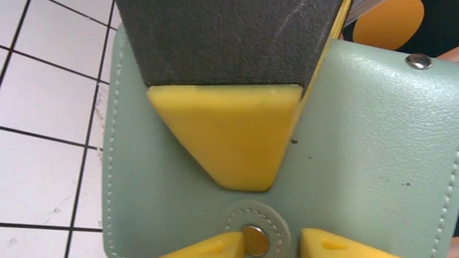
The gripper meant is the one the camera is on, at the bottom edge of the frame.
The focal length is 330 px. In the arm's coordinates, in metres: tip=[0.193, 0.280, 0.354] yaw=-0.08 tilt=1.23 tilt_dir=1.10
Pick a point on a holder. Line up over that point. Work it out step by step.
Holder: at (389, 156)
Where the gripper would land: (271, 246)
Error right in the image ≈ 0.006 m
Error up in the image ≈ 0.017 m
Image right, in the arm's axes = (cos(yaw), sin(yaw)) = (cos(-0.08), sin(-0.08)) = (0.997, -0.080)
Image up, in the arm's axes = (-sin(yaw), cos(yaw)) = (0.080, 0.997)
Move = error right * image right + error up * image up = 0.006 * (0.997, -0.080) + 0.017 * (0.080, 0.997) = (0.007, 0.016) m
Target = tip + move = (0.193, 0.280) + (0.007, 0.016) = (0.200, 0.296) m
Distance to move = sqrt(0.007^2 + 0.016^2) = 0.017 m
Lined up before the move (within 0.02 m)? 0.017 < 0.02, so yes
